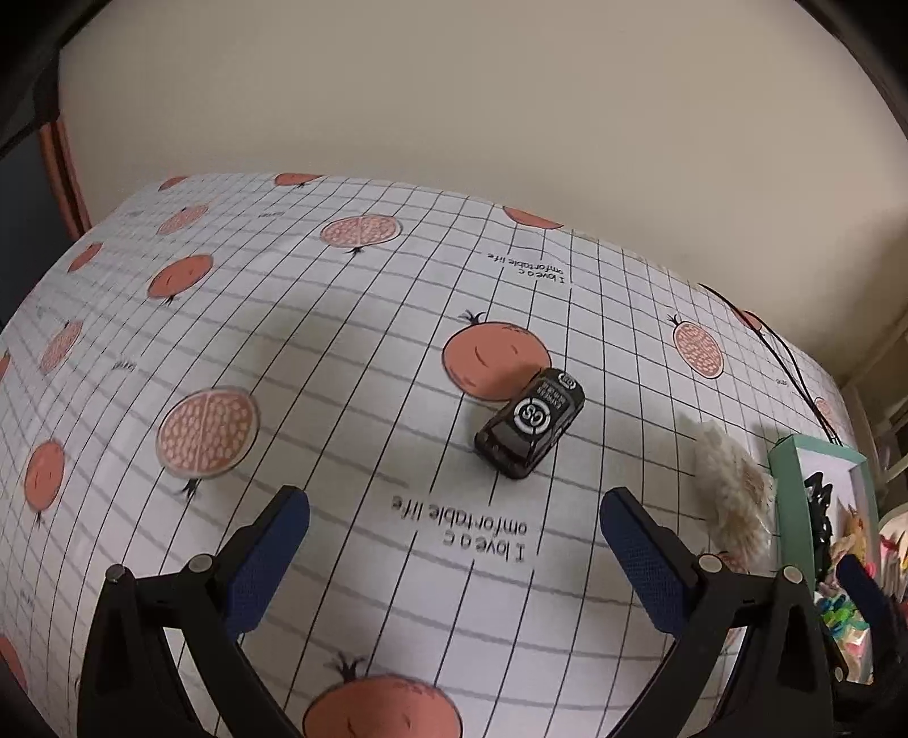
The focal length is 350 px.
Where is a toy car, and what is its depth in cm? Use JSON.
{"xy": [531, 424], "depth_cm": 15.3}
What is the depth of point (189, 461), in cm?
14.6
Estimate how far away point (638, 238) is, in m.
0.33
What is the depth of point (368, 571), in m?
0.13
